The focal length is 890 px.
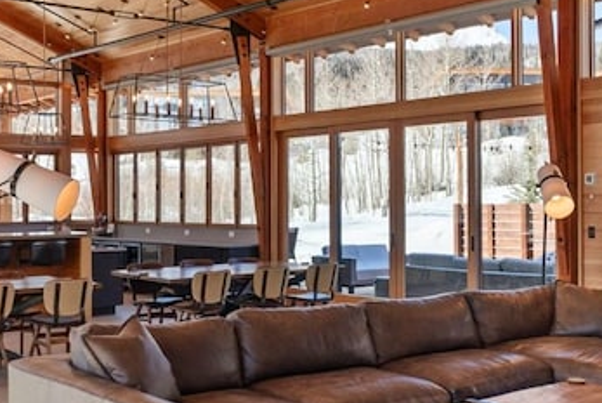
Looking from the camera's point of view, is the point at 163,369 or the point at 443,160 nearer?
the point at 163,369

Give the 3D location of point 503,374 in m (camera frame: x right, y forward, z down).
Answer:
(1.22, 5.32, 1.04)

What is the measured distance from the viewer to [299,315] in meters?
5.28

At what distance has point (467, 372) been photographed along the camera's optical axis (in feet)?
17.0

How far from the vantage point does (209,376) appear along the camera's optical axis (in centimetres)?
464

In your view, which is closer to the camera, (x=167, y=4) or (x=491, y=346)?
(x=491, y=346)

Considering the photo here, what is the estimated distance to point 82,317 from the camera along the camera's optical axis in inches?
324

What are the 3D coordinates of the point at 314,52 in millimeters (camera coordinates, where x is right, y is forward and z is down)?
(195, 12757, -2083)

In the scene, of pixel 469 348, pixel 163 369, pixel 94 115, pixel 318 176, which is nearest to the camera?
pixel 163 369

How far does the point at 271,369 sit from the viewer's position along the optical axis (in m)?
4.93

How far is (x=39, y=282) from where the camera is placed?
8322 millimetres

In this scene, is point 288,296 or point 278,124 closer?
point 288,296

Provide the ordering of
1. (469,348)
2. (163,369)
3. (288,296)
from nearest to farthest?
(163,369) → (469,348) → (288,296)

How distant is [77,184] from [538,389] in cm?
268

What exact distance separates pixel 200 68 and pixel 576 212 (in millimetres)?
7351

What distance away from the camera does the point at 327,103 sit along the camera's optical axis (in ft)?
41.4

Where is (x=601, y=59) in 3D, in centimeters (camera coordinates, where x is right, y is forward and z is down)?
(307, 927, -144)

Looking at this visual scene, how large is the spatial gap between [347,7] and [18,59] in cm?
747

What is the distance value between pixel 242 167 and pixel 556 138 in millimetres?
6538

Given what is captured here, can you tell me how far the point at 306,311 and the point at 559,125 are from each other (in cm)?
485

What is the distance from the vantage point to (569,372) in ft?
18.3

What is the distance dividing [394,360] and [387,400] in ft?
2.88

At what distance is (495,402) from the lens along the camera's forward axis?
14.8 feet
